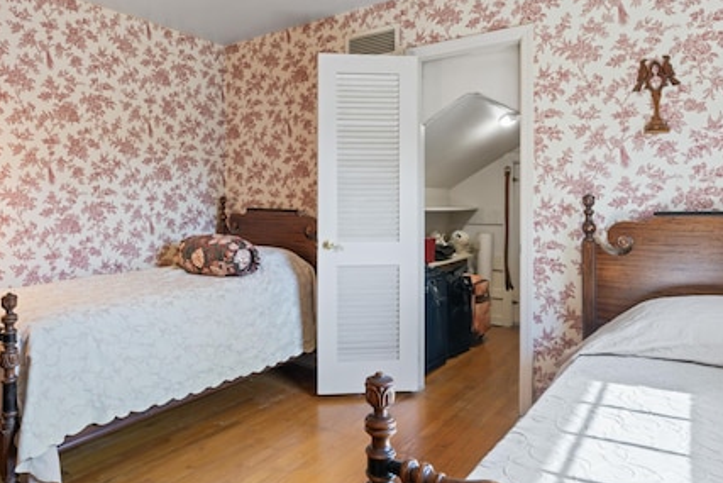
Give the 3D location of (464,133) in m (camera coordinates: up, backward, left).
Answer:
(0.92, -4.28, -0.84)

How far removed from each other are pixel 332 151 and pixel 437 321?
1587mm

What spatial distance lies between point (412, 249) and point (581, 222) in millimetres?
956

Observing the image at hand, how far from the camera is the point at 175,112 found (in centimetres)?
365

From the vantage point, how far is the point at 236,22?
3490 mm

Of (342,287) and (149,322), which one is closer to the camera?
(149,322)

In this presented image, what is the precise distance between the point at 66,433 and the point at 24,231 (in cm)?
143

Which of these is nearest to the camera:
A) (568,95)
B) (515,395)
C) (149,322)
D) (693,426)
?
(693,426)

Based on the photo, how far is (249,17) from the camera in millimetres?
3407

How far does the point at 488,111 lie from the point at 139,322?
3.07 metres

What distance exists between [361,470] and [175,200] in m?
2.39

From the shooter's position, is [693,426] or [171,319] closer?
[693,426]

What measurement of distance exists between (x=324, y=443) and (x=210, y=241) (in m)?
1.39

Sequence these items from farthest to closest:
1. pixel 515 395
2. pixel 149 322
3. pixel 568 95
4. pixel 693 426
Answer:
pixel 515 395 > pixel 568 95 > pixel 149 322 > pixel 693 426

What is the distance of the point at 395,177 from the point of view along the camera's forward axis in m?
3.15

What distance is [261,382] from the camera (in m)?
3.47

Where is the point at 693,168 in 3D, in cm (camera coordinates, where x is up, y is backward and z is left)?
(35, -249, -152)

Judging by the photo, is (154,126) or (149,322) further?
(154,126)

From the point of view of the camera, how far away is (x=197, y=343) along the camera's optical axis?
255cm

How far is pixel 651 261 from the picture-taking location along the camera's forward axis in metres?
2.50

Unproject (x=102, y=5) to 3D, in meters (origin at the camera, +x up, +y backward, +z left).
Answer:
(1.58, -3.09, 1.73)

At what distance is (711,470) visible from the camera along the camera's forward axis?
4.14 feet

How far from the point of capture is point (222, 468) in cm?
231
